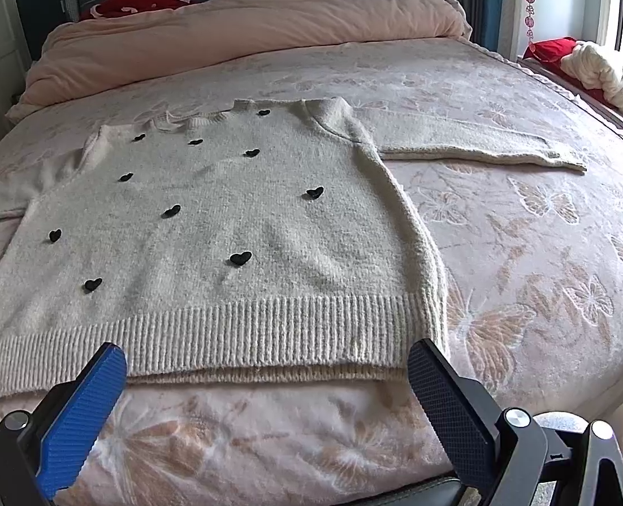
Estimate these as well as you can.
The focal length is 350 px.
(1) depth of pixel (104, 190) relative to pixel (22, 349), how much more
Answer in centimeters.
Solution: Around 18.9 centimeters
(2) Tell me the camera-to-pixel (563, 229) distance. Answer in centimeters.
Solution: Around 38.7 centimeters
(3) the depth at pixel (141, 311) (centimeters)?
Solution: Around 27.8 centimeters
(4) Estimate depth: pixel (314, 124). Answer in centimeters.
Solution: Around 54.6 centimeters
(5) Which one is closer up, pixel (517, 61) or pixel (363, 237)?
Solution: Pixel (363, 237)
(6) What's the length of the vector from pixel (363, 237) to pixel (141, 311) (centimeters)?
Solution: Around 22.7 centimeters
